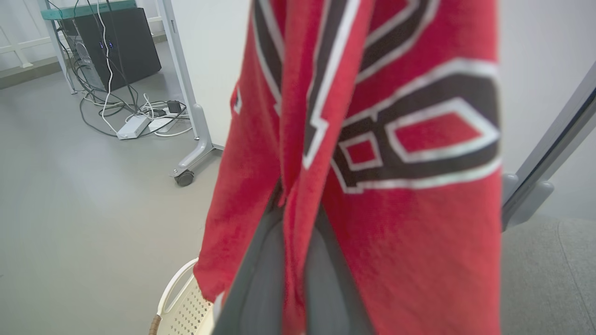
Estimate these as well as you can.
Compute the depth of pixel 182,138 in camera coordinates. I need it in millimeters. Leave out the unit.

1067

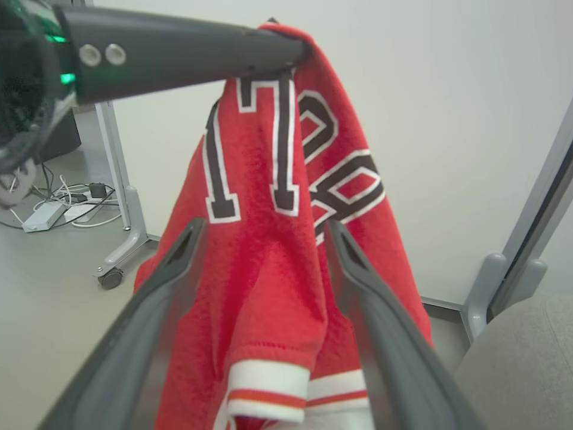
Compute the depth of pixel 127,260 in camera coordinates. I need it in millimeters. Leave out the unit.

881

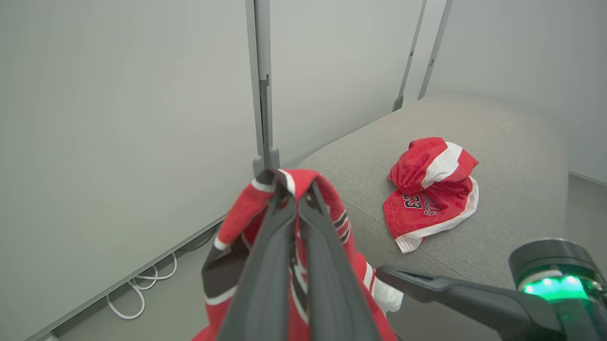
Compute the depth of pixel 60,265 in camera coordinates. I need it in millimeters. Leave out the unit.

464

